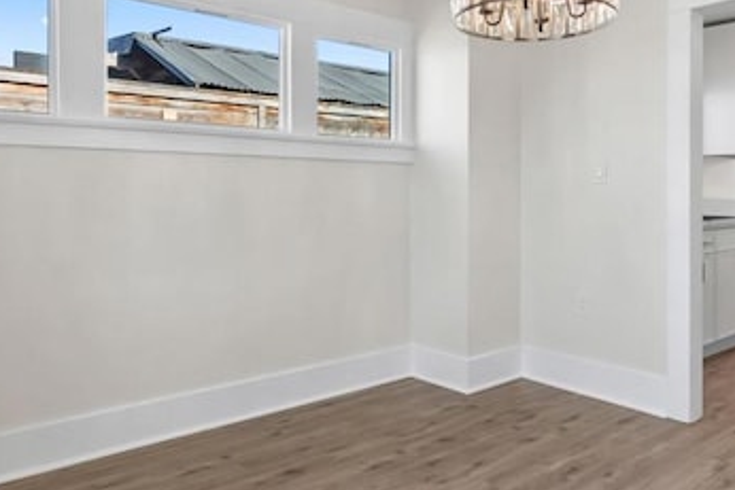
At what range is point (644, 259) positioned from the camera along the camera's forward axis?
3.44m

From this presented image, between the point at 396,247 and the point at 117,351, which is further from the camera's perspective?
the point at 396,247

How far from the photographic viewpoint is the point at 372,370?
4.09 meters

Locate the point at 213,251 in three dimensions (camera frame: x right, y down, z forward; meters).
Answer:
(-0.77, 0.03, 3.43)

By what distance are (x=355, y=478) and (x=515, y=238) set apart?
1.93m

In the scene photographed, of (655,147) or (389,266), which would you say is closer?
(655,147)

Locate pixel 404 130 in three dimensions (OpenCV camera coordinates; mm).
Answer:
(246, -738, 4152)

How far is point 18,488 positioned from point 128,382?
0.59 m

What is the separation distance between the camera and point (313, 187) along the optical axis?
12.4 feet

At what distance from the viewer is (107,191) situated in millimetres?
3106

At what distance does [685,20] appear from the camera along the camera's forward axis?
3.15 m

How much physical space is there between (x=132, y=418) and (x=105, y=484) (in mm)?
420

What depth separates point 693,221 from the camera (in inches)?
127

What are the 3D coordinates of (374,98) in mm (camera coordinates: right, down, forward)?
(56, -929, 4103)

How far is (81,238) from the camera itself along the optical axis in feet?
10.0

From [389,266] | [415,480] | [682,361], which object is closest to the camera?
[415,480]

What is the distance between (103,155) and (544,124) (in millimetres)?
2464

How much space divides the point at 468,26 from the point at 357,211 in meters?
1.96

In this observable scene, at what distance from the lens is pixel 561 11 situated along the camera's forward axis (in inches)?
80.3

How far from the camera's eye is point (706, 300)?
4329mm

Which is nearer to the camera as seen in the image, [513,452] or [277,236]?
[513,452]

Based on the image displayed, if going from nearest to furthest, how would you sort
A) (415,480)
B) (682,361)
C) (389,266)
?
(415,480)
(682,361)
(389,266)

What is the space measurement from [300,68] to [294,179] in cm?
63
